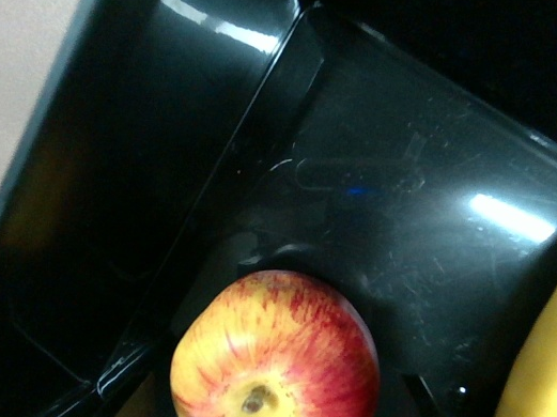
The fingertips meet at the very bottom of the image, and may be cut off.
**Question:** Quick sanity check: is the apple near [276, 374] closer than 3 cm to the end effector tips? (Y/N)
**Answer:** N

